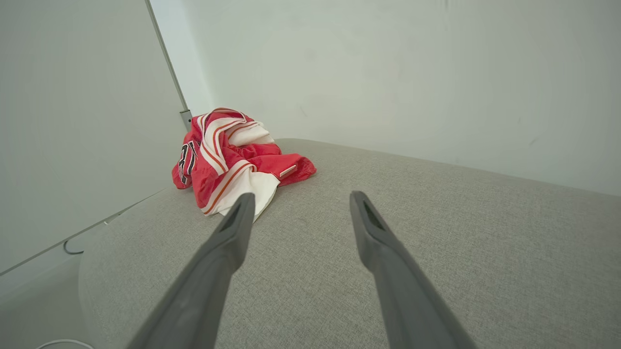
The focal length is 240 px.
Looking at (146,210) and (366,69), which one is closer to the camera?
(146,210)

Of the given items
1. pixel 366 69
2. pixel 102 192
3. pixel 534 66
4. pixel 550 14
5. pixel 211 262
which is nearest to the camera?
pixel 211 262

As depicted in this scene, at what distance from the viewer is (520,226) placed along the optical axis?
22.9cm

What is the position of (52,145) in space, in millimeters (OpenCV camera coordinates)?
(-858, -158, 742)

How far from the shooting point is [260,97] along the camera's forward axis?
2.871 ft

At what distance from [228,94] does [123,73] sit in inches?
14.60

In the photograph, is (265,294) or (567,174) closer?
(265,294)

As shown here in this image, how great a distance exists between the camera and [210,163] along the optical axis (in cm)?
32.6

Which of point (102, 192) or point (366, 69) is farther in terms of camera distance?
point (102, 192)

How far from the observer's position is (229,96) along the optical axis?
995 millimetres

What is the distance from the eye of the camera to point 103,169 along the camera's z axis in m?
0.860

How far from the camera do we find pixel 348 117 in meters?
0.674

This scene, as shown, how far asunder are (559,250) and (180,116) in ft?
3.933

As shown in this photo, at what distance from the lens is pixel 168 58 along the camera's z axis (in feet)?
3.064

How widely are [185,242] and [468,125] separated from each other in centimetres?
56.6

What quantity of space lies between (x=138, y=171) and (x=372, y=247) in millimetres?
1132

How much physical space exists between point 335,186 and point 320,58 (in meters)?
0.470

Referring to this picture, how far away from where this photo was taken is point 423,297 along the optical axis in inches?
2.49

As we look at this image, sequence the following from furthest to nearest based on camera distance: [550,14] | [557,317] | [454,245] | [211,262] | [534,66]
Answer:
[534,66] > [550,14] > [454,245] > [557,317] > [211,262]

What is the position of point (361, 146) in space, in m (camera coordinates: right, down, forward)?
(0.144, -0.138, 0.689)

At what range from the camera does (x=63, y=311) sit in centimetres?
66.6

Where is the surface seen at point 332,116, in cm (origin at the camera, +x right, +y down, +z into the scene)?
(6.3, -23.2, 70.9)

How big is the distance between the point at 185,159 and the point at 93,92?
74.6 cm
